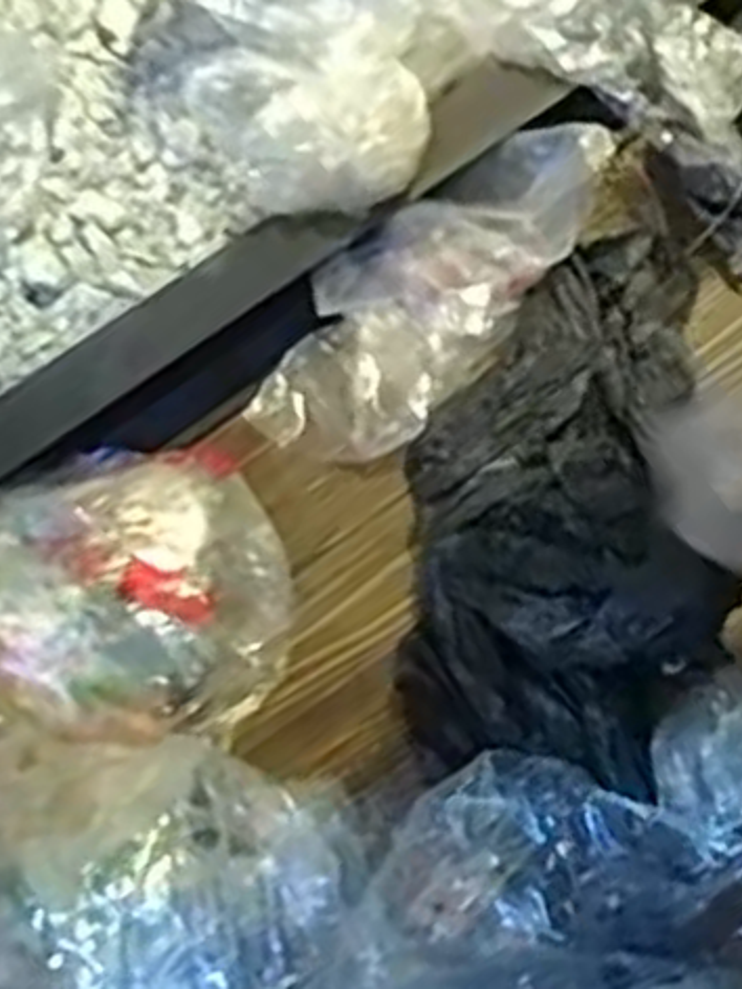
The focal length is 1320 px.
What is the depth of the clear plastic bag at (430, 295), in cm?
86.7
